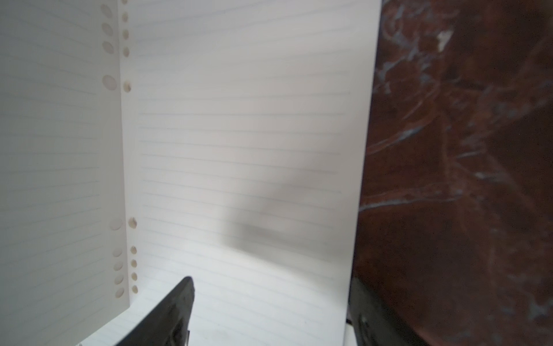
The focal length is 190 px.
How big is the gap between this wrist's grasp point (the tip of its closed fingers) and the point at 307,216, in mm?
36

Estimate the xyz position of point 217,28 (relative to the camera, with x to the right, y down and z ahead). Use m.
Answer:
(-0.027, -0.069, 0.098)

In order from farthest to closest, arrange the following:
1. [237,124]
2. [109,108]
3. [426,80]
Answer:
1. [109,108]
2. [237,124]
3. [426,80]

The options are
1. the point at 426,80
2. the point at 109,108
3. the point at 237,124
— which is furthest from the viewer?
the point at 109,108

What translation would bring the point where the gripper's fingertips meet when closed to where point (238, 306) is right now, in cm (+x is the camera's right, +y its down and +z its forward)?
(-2.0, 2.3, 2.1)

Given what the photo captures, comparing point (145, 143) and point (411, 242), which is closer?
point (411, 242)

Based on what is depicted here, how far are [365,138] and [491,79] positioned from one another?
1.75 inches

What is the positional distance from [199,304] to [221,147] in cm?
9.7

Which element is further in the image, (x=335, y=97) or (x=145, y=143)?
(x=145, y=143)

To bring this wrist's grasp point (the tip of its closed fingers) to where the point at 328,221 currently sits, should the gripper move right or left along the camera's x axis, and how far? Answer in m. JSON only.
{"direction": "right", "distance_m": 0.027}

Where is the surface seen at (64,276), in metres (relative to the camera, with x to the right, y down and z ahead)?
(-0.117, 0.054, 0.110)

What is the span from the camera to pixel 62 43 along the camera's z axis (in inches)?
3.90

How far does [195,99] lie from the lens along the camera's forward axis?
4.21 inches

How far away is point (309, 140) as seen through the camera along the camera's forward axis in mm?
92

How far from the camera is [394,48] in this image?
0.258 ft

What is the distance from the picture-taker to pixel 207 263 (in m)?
0.12

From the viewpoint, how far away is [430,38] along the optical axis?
7.4 centimetres

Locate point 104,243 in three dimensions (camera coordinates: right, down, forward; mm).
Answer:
(-108, 42, 125)

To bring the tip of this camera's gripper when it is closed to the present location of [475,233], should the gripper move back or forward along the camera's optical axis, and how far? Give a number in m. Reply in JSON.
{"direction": "back", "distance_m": 0.019}

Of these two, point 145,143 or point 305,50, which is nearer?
point 305,50

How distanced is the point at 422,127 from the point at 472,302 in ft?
0.23

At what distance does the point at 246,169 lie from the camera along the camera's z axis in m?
0.10

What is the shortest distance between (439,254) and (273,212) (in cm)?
7.4

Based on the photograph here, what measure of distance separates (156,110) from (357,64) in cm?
11.1

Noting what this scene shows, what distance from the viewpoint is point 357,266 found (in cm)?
9.5

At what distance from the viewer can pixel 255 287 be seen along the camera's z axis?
0.11m
